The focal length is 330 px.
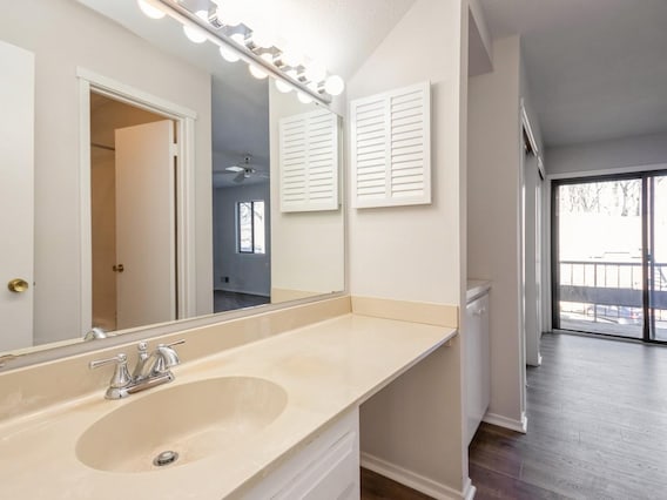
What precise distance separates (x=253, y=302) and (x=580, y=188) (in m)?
4.88

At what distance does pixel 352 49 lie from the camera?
164 centimetres

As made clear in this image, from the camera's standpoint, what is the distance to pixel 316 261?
1690 mm

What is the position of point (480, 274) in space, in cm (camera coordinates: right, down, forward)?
(99, 16, 230)

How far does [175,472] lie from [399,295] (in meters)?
1.23

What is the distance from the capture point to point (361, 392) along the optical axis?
2.76 feet

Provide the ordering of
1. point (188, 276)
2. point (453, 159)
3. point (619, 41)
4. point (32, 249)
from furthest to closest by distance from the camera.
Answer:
point (619, 41) > point (453, 159) > point (188, 276) > point (32, 249)

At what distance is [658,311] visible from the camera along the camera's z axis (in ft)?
13.6

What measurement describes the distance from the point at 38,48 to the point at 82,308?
0.67 m

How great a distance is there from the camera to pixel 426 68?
1.51 m

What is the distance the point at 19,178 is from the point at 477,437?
2.45 m

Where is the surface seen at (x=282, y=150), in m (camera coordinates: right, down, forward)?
(-0.25, -0.48, 1.59)

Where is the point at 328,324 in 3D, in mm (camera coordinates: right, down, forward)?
(-28, 348, 1560)

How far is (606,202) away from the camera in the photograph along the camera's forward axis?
14.3ft

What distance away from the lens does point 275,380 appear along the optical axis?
92 cm

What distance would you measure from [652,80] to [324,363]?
11.7 feet

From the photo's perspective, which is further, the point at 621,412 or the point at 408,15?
the point at 621,412

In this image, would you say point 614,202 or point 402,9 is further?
point 614,202

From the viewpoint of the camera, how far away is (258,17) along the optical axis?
50.6 inches

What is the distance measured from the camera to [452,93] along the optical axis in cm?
145

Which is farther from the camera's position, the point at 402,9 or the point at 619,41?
the point at 619,41

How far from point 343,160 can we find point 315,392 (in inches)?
50.0

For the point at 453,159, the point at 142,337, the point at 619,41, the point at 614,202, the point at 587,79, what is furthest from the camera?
the point at 614,202
